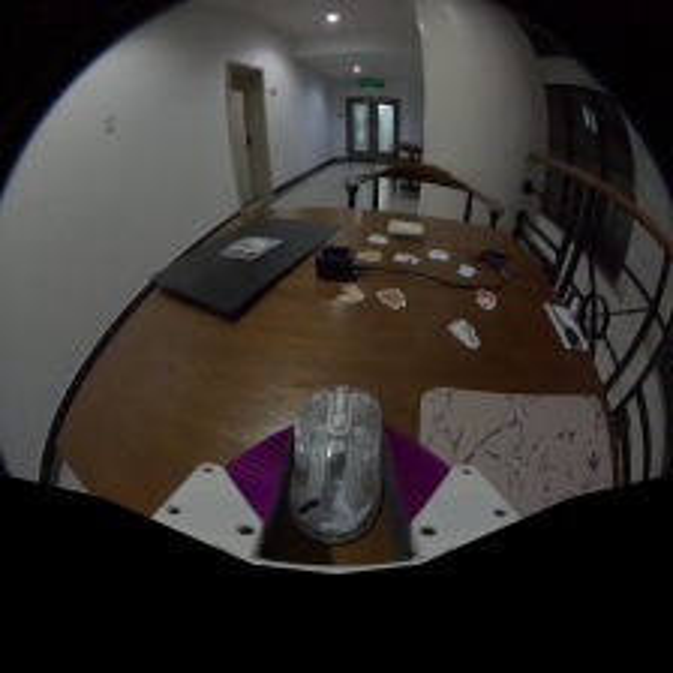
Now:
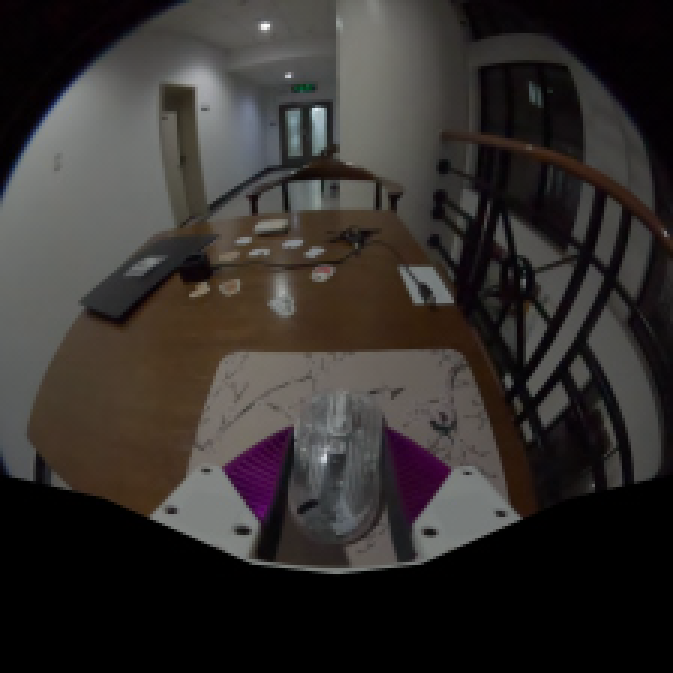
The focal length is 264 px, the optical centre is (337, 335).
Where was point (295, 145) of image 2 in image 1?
[361, 139]
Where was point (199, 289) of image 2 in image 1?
[349, 293]
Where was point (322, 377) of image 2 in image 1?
[525, 422]
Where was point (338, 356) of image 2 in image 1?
[531, 399]
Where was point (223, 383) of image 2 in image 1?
[434, 428]
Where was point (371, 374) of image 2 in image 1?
[556, 419]
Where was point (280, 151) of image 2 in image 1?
[346, 144]
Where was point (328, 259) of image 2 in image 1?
[485, 283]
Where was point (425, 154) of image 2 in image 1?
[512, 172]
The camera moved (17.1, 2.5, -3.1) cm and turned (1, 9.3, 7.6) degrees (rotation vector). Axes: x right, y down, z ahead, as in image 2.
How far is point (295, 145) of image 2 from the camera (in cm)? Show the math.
In image 1: (361, 139)
Lens distortion: too large to triangulate
Depth: about 539.5 cm
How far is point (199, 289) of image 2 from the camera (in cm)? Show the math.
In image 1: (349, 293)
Lens distortion: too large to triangulate
Depth: about 37.3 cm
